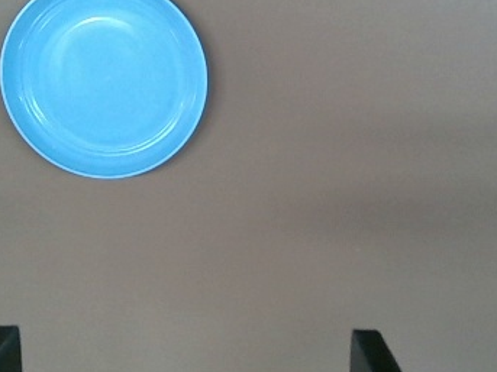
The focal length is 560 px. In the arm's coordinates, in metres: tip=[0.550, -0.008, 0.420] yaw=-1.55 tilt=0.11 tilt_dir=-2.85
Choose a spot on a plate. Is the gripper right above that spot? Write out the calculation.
Plate: pixel (103, 71)
Where the gripper would land: (200, 110)
Gap right in the image ~ -0.095 m
Gap up in the image ~ 0.039 m
Image right, in the arm's axes = (cos(yaw), sin(yaw)) = (cos(-1.55), sin(-1.55)) = (0.021, -1.000)
Image up, in the arm's axes = (-sin(yaw), cos(yaw)) = (1.000, 0.021)
Move = gap right * image right + gap up * image up = -0.095 * (0.021, -1.000) + 0.039 * (1.000, 0.021) = (0.037, 0.096) m
Target = tip + move = (0.550, -0.008) + (0.037, 0.096) = (0.587, 0.088) m
Length of the move = sqrt(0.037**2 + 0.096**2) = 0.103 m
Lined up (within 0.02 m)? 0.103 >= 0.02, so no
